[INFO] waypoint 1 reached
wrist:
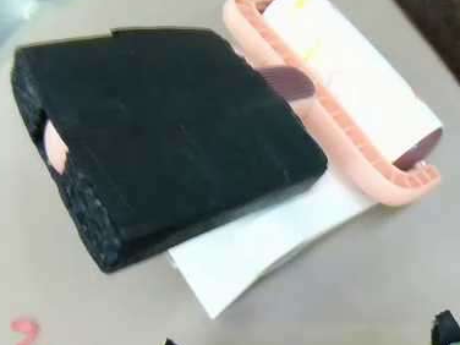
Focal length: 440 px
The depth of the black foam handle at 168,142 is 4.9 inches.
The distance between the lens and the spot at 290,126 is 6.1 inches.
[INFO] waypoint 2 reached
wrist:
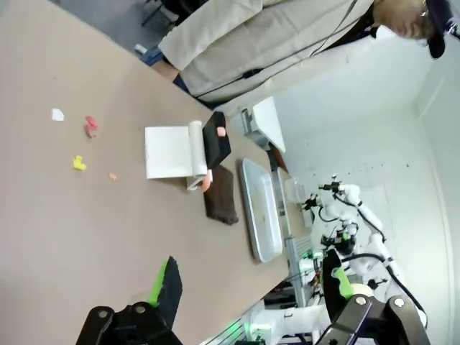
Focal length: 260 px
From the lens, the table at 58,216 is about 11.0 inches away.
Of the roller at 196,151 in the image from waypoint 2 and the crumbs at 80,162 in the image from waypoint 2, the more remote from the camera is the roller.
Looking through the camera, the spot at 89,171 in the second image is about 13.4 inches away.
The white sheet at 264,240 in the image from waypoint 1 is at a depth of 6.2 inches.
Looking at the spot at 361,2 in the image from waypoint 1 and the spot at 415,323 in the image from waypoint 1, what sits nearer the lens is the spot at 415,323 in the image from waypoint 1.
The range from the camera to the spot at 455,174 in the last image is 94.2 inches.
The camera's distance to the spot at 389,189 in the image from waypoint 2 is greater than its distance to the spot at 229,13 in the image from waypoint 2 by 110.4 inches.
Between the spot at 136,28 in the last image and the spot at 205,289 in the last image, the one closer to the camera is the spot at 205,289 in the last image.
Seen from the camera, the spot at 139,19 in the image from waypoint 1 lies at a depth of 11.7 inches.
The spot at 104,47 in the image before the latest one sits 5.3 inches from the camera.
